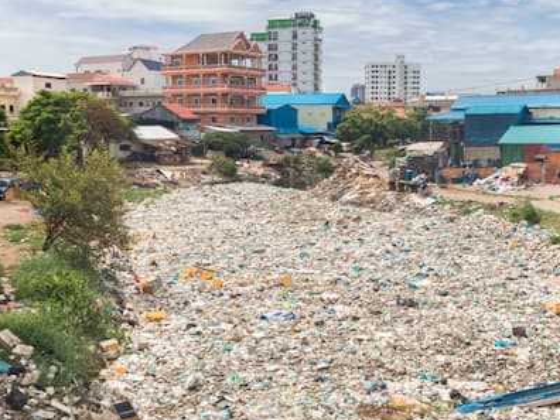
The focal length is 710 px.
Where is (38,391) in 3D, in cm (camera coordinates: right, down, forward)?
(-349, 262, 1022)

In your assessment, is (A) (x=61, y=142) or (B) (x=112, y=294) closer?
(B) (x=112, y=294)

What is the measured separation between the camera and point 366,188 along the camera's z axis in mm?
36365

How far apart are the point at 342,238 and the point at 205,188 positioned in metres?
17.1

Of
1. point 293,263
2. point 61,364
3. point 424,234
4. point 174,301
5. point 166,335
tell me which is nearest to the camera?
point 61,364

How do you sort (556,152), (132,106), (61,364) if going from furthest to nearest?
1. (132,106)
2. (556,152)
3. (61,364)

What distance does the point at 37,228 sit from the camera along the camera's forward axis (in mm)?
18670

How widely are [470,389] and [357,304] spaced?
5.31m

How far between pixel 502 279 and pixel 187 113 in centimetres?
4096

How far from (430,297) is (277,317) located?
4105 millimetres

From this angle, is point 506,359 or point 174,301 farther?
point 174,301

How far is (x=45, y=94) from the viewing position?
126 feet

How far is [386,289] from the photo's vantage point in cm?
1798

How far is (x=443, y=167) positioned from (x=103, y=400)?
33.9 m

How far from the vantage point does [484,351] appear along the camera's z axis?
1310 centimetres

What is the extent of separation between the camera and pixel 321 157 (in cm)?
5477

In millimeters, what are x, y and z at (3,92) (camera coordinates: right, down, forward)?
(-21364, -9072, 54534)

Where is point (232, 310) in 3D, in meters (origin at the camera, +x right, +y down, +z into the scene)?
(-1.08, 2.29, 16.10)

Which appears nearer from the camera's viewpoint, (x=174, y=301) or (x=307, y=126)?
(x=174, y=301)

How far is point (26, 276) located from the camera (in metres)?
14.9

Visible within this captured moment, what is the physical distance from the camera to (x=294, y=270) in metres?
20.3

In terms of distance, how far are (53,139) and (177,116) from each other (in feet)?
57.0

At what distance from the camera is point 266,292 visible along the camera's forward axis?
17.8 metres
